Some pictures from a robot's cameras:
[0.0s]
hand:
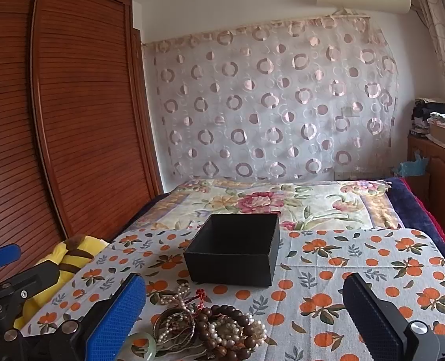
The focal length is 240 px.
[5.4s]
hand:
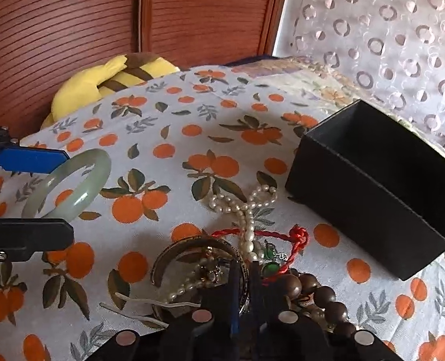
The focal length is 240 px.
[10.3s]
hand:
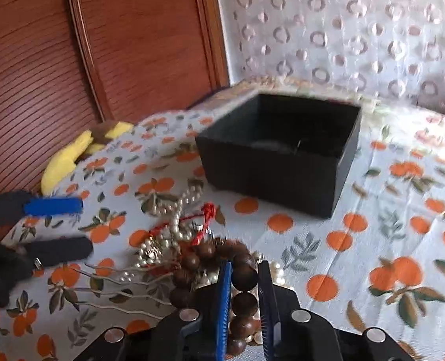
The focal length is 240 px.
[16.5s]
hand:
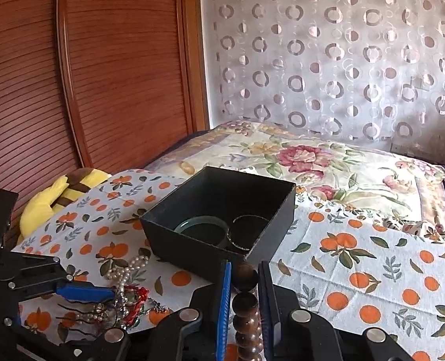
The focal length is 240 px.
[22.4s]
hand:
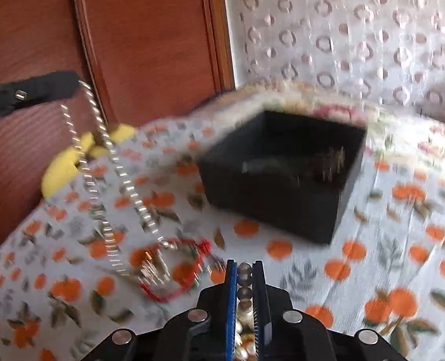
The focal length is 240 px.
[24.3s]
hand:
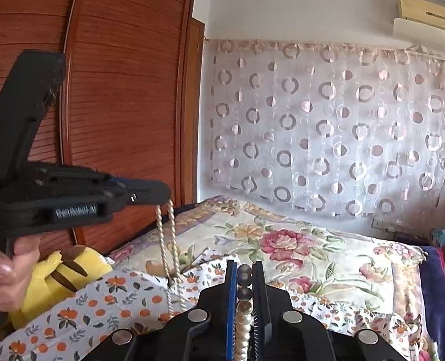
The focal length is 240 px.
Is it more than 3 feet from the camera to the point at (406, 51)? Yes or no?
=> yes
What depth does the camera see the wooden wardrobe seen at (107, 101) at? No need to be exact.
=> 3 feet
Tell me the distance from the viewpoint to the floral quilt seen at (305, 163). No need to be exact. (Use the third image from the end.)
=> 3 feet
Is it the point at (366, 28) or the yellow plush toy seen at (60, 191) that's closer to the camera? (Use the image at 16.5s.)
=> the yellow plush toy seen at (60, 191)
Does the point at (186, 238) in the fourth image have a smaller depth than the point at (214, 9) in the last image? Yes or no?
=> yes
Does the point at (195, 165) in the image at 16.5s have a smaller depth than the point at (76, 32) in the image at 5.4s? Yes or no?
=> no
